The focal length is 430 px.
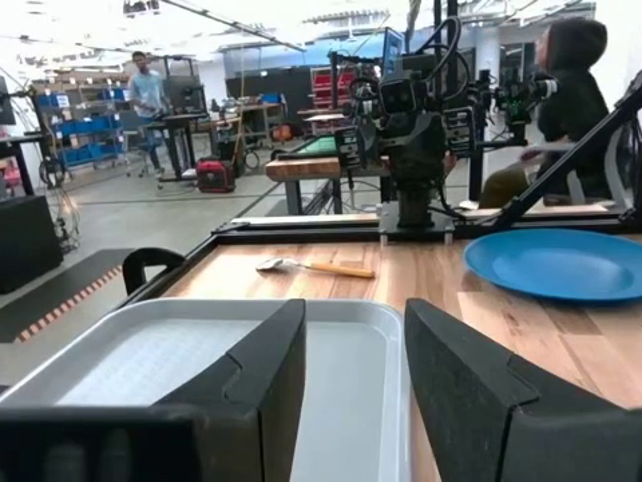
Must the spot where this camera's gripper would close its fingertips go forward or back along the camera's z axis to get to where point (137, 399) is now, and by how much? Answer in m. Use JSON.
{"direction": "forward", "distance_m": 0.289}

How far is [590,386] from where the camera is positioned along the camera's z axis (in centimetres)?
36.4

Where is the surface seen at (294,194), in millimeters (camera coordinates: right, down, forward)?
(-116, -204, 1922)

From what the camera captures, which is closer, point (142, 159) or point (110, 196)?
point (110, 196)

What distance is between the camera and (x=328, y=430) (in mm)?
343

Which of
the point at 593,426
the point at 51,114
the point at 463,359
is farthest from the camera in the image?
the point at 51,114

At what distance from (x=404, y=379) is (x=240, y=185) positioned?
5.580m

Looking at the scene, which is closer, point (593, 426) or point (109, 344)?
point (593, 426)

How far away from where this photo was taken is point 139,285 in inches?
26.98

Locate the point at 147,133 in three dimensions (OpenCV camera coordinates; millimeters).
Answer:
(-2398, -1490, 5985)

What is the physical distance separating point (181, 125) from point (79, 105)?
4.298ft

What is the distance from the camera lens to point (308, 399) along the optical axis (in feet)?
1.249

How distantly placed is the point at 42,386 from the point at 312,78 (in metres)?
5.485

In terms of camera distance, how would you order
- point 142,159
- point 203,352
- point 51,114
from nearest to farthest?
point 203,352
point 51,114
point 142,159

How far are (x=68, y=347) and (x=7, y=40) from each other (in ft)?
20.079

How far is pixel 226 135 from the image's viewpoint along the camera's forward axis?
5.830 meters

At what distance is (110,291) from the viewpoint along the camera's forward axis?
2.935 meters

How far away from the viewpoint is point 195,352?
1.541ft

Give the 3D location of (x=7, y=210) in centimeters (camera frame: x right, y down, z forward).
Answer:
(-222.3, -21.3, 304.1)

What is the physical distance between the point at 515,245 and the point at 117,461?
69.2 centimetres

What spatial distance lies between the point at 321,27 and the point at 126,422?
613.0 cm

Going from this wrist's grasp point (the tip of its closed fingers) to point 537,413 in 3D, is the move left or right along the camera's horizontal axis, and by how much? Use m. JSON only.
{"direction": "right", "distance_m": 0.018}

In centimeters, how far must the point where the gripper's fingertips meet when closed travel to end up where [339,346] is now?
36.0

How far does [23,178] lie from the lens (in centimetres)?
387.7

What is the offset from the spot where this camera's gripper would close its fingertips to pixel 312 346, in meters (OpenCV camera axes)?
(-0.020, 0.092, 0.353)

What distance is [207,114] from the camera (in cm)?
574.6

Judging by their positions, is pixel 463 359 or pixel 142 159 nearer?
pixel 463 359
